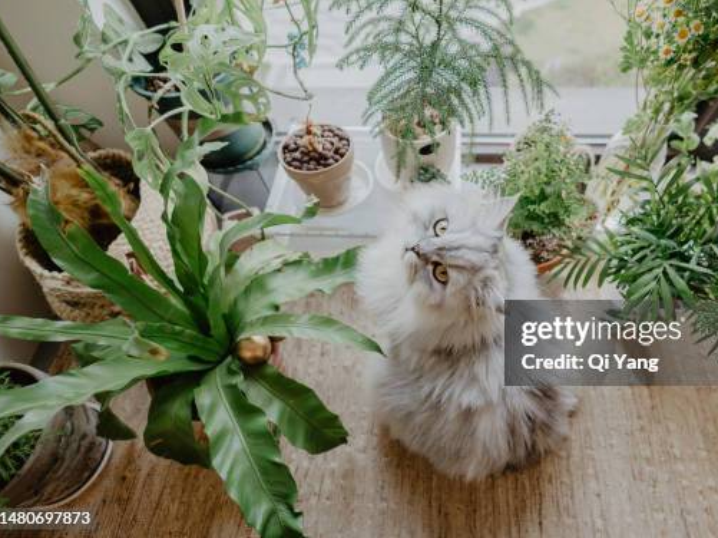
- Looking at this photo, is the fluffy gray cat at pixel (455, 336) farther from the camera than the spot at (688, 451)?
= no
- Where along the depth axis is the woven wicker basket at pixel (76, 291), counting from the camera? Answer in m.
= 0.909
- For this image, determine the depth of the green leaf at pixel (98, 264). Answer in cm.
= 76.6
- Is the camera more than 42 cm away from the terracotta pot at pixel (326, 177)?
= yes
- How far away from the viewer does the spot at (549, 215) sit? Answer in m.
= 1.012
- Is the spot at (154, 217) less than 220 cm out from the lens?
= yes
